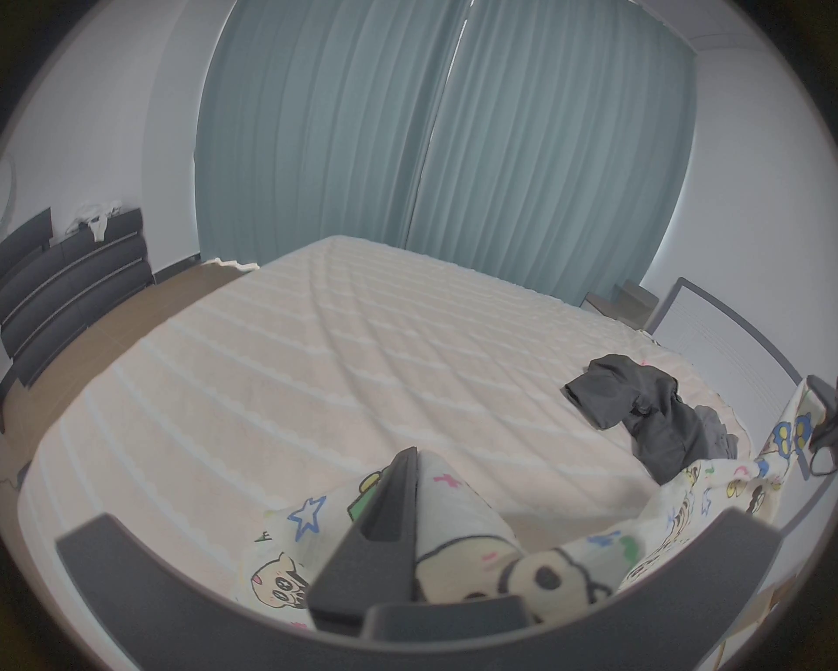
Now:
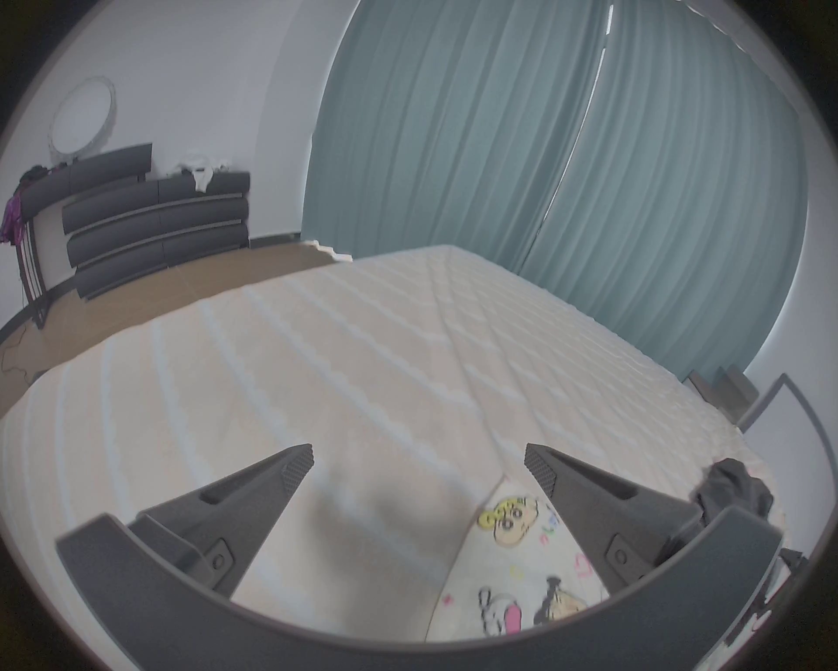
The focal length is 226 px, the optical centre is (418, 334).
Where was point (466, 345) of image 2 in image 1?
[332, 315]
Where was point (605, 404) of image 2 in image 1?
[459, 332]
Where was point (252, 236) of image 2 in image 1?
[155, 271]
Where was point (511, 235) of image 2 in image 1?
[391, 211]
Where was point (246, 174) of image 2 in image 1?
[137, 211]
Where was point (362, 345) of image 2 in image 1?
[256, 334]
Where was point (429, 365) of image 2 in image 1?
[302, 334]
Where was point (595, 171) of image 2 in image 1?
[457, 139]
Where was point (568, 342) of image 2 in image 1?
[434, 293]
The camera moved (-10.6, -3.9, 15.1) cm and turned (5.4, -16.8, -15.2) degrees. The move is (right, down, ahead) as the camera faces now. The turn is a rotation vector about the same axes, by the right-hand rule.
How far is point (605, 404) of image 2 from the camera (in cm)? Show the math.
In image 1: (459, 332)
Lens distortion: too large to triangulate
Depth by eye ≈ 32.7 cm
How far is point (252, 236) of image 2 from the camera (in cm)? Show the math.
In image 1: (155, 271)
Lens distortion: too large to triangulate
Depth by eye ≈ 135.3 cm
